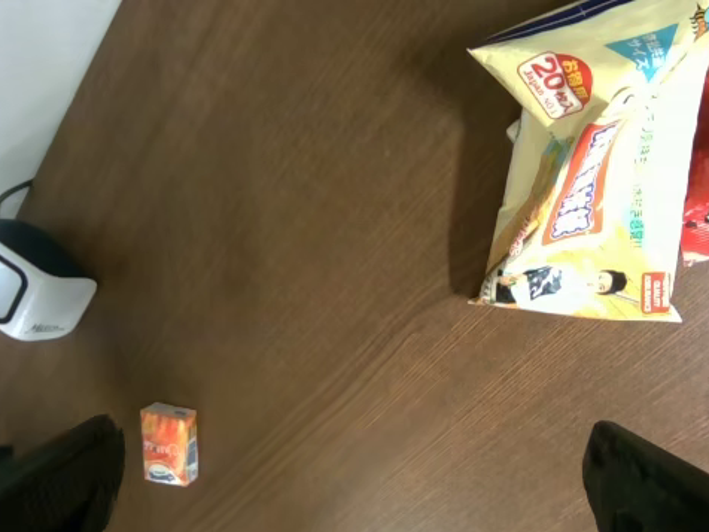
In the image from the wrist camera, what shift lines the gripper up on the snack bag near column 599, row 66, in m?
right: 0.123, up: 0.063
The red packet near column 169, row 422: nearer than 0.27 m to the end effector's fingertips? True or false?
False
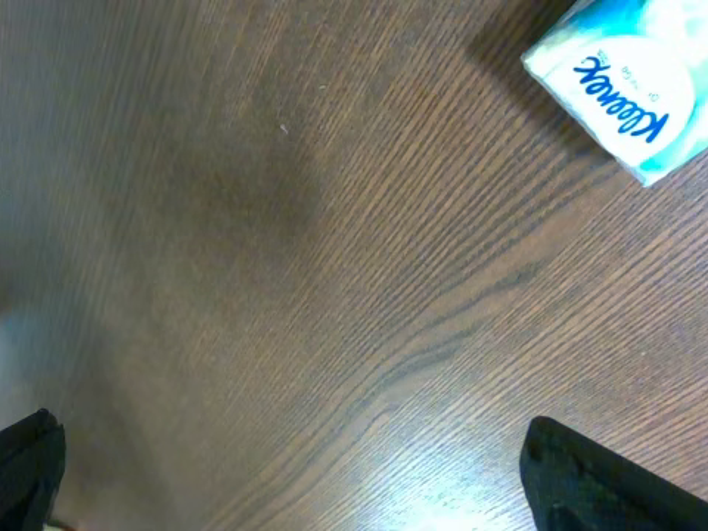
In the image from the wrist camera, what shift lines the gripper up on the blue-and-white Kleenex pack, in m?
right: 0.092, up: 0.067
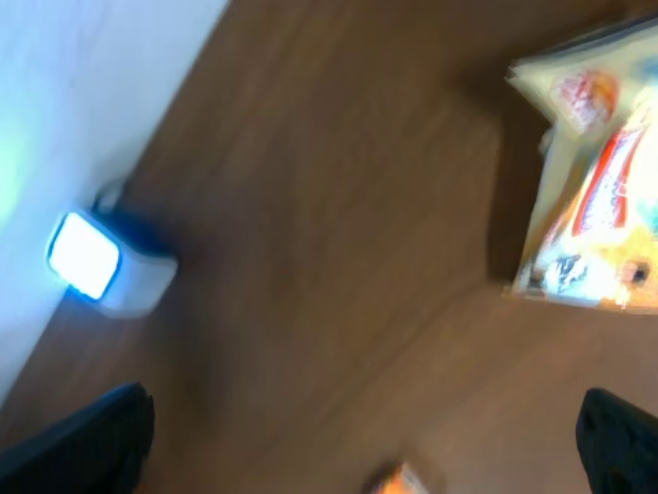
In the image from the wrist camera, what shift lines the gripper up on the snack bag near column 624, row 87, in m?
right: 0.151, up: 0.048
